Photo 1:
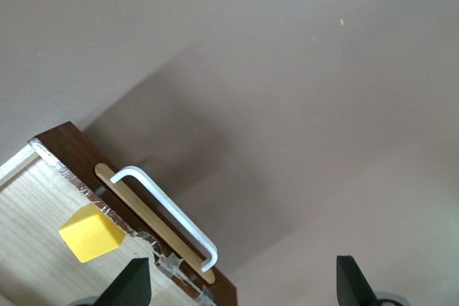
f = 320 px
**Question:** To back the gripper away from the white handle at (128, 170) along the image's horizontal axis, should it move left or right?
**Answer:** right

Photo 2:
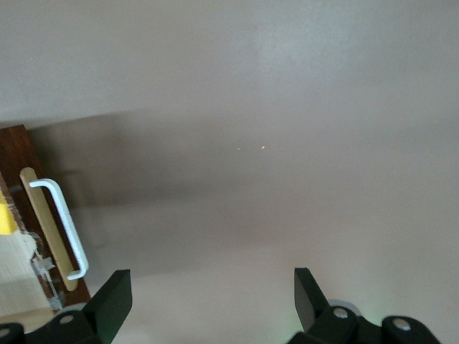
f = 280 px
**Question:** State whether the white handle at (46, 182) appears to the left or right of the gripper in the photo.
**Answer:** left

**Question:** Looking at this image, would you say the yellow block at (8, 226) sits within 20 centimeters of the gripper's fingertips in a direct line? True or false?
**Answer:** false

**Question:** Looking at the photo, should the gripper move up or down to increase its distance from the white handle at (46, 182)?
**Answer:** down

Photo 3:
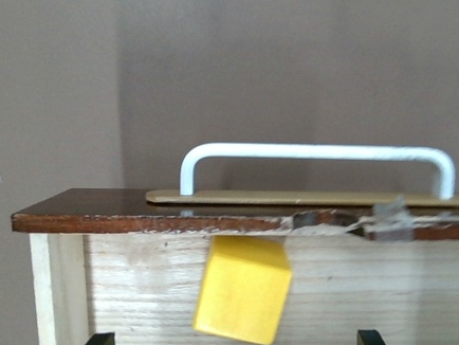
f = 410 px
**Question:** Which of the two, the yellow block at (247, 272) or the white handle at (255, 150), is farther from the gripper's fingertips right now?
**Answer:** the white handle

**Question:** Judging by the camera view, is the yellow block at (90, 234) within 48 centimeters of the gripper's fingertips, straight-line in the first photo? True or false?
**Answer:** true

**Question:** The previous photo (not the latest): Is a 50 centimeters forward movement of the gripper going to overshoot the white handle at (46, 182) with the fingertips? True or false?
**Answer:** true

